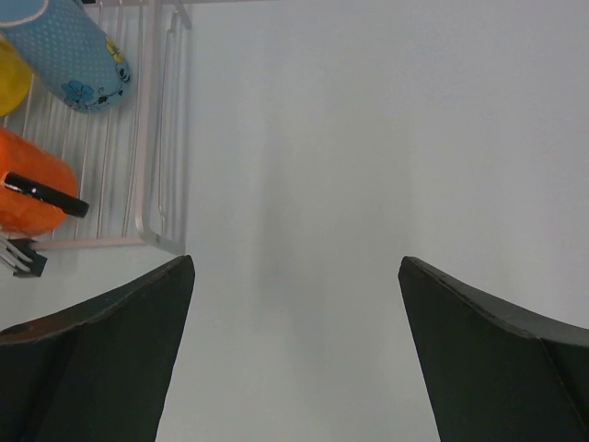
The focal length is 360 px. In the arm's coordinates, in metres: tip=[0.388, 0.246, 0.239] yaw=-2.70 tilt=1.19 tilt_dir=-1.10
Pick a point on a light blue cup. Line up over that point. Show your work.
Light blue cup: at (64, 46)
Going straight down, the gripper lands at: (312, 298)
Error right in the picture ~ -0.202 m
Error up in the picture ~ 0.203 m
Picture right, in the arm's axes = (cos(yaw), sin(yaw)) = (cos(-2.70), sin(-2.70)) = (-0.904, -0.427)
Picture up, in the arm's axes = (-sin(yaw), cos(yaw)) = (0.427, -0.904)
Move = error right * picture right + error up * picture up = -0.202 * (-0.904, -0.427) + 0.203 * (0.427, -0.904) = (0.269, -0.097) m
Target = tip + move = (0.388, 0.246) + (0.269, -0.097) = (0.657, 0.149) m
Distance to move = sqrt(0.269**2 + (-0.097)**2) = 0.286 m
Lined up to begin with (within 0.02 m)? 0.286 >= 0.02, so no
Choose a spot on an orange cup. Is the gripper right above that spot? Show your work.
Orange cup: at (38, 183)
Going straight down, the gripper lands at: (312, 298)
Error right in the picture ~ -0.218 m
Error up in the picture ~ 0.086 m
Picture right, in the arm's axes = (cos(yaw), sin(yaw)) = (cos(-2.70), sin(-2.70)) = (-0.904, -0.427)
Picture up, in the arm's axes = (-sin(yaw), cos(yaw)) = (0.427, -0.904)
Move = error right * picture right + error up * picture up = -0.218 * (-0.904, -0.427) + 0.086 * (0.427, -0.904) = (0.234, 0.015) m
Target = tip + move = (0.388, 0.246) + (0.234, 0.015) = (0.622, 0.261) m
Distance to move = sqrt(0.234**2 + 0.015**2) = 0.234 m
Lined up (within 0.02 m)? 0.234 >= 0.02, so no
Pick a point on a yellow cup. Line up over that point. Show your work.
Yellow cup: at (15, 73)
Going straight down, the gripper lands at: (312, 298)
Error right in the picture ~ -0.318 m
Error up in the picture ~ 0.239 m
Picture right, in the arm's axes = (cos(yaw), sin(yaw)) = (cos(-2.70), sin(-2.70)) = (-0.904, -0.427)
Picture up, in the arm's axes = (-sin(yaw), cos(yaw)) = (0.427, -0.904)
Move = error right * picture right + error up * picture up = -0.318 * (-0.904, -0.427) + 0.239 * (0.427, -0.904) = (0.390, -0.080) m
Target = tip + move = (0.388, 0.246) + (0.390, -0.080) = (0.778, 0.166) m
Distance to move = sqrt(0.390**2 + (-0.080)**2) = 0.398 m
Lined up to begin with (within 0.02 m)? 0.398 >= 0.02, so no
